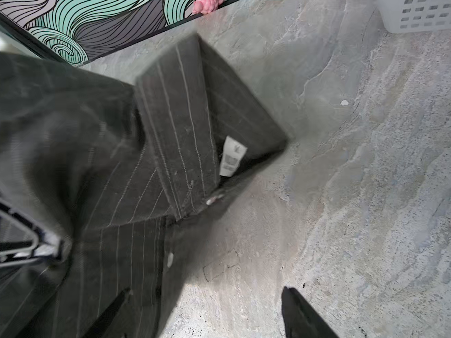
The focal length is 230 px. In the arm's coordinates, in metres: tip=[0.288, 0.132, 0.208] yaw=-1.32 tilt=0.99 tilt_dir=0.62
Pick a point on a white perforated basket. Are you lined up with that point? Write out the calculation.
White perforated basket: pixel (444, 2)
Spot straight below the gripper: (289, 288)
Gap right in the image ≈ 0.187 m
Gap up in the image ≈ 0.230 m
Image right, in the arm's axes = (cos(yaw), sin(yaw)) = (cos(-1.32), sin(-1.32)) = (0.248, -0.969)
Image up, in the arm's axes = (-sin(yaw), cos(yaw)) = (0.969, 0.248)
Move = gap right · image right + gap up · image up = 0.187 · (0.248, -0.969) + 0.230 · (0.969, 0.248) = (0.269, -0.124) m
New position = tip + move = (0.288, 0.132) + (0.269, -0.124) = (0.557, 0.008) m
Distance to move = √(0.269² + (-0.124)²) = 0.296 m
Lined up (within 0.02 m)? 0.296 ≥ 0.02, so no
